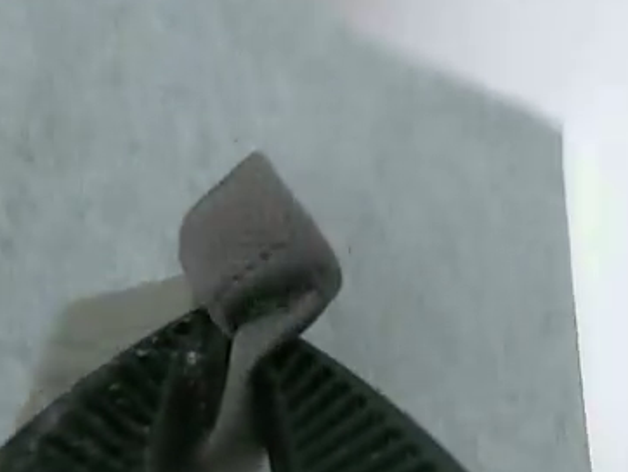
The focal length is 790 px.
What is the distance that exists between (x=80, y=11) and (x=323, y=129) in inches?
6.52

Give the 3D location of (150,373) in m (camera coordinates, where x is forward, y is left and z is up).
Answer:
(0.113, 0.023, -0.020)

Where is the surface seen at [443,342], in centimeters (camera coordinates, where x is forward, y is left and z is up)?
(50.4, -8.2, -6.7)

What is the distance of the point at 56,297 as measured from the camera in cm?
38.5

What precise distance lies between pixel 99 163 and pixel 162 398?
0.33 meters

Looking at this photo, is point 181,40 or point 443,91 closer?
point 181,40

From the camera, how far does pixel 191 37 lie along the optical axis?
0.48 m

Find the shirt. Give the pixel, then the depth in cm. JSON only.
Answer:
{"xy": [259, 252], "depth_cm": 12.5}

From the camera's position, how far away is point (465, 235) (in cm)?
54.5

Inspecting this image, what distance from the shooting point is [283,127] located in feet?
1.62

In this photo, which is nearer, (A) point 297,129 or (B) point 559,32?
(A) point 297,129

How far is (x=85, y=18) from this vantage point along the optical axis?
1.456ft

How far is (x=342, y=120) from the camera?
1.707 ft

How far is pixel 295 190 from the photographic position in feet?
1.58

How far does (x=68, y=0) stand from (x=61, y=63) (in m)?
0.04

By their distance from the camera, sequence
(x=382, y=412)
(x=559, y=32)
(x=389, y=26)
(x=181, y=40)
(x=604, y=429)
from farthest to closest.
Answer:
(x=389, y=26) → (x=559, y=32) → (x=604, y=429) → (x=181, y=40) → (x=382, y=412)

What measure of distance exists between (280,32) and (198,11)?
0.06 meters

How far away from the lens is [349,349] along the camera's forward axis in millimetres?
466
